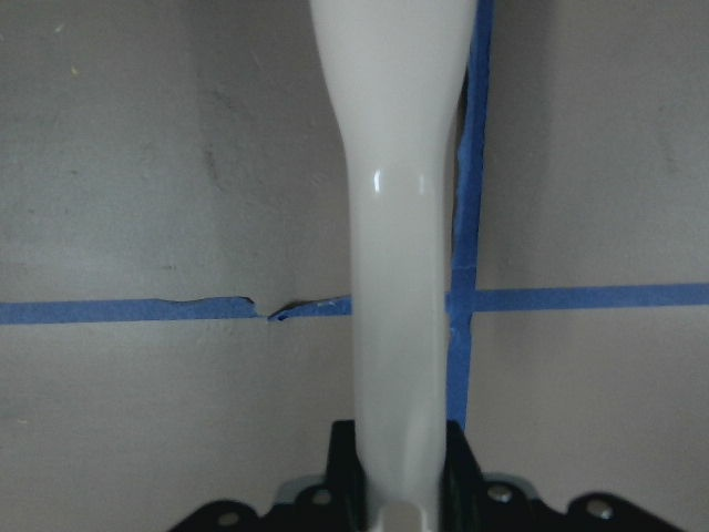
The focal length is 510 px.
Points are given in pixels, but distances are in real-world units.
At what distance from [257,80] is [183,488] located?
196 millimetres

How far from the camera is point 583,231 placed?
0.638 feet

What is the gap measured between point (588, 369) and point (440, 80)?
0.504 feet

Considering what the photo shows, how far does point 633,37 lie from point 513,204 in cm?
6.5

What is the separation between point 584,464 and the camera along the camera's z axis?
9.64 inches

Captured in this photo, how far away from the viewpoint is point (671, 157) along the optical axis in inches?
7.19

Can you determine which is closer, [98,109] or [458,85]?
[458,85]

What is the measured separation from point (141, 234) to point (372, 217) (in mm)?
109

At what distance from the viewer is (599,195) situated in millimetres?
189

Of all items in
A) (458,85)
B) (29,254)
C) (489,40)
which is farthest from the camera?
(29,254)

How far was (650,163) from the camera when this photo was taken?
7.22 inches

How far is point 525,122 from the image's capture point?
17.8 cm

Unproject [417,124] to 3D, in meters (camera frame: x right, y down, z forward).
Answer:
(0.015, -0.035, 0.125)

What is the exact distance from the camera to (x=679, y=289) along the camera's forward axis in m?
0.205

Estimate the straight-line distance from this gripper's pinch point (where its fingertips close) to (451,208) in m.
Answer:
0.088

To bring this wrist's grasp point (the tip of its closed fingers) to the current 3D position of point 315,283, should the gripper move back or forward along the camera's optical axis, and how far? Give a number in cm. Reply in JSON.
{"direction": "forward", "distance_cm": 4.4}

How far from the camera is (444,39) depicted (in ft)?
0.402

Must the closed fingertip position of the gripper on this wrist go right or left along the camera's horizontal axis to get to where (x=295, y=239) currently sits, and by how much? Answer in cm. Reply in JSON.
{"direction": "left", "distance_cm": 3.5}

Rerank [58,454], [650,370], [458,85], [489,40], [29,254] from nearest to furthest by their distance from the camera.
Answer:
[458,85]
[489,40]
[29,254]
[650,370]
[58,454]

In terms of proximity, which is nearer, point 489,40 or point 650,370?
point 489,40

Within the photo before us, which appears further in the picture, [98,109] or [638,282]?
[638,282]

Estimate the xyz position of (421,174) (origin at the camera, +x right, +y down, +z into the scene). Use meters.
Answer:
(0.016, -0.023, 0.127)

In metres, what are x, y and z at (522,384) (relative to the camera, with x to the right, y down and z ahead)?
(0.073, 0.051, 0.225)

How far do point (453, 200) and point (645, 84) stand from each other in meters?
0.073

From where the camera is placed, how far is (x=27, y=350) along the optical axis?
0.218 meters

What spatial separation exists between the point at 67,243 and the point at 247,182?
2.98 inches

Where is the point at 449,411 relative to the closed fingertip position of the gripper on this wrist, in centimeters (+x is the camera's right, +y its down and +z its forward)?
(3.0, 0.7, 7.1)
